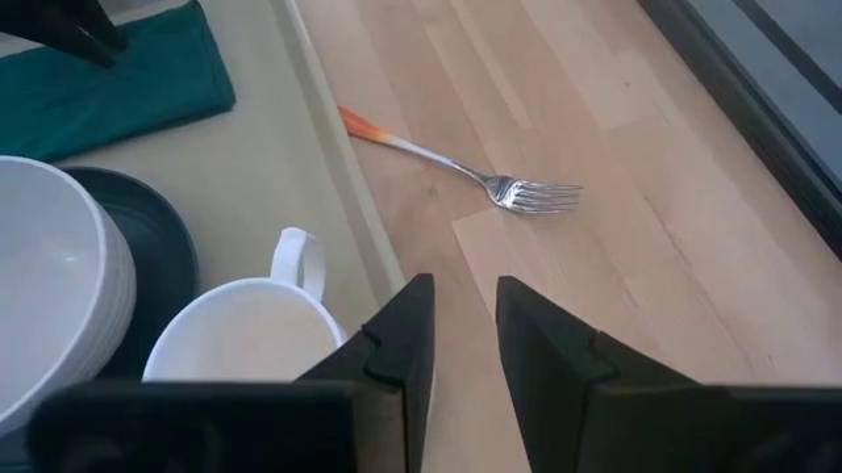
As the wrist camera sees it, which direction, right or left, takes the gripper away from contact with the mug at x=255, y=333? right
If this photo were placed immediately to the left of another photo, would the bowl at x=66, y=256 be closer to the join than to this photo's outer edge? no
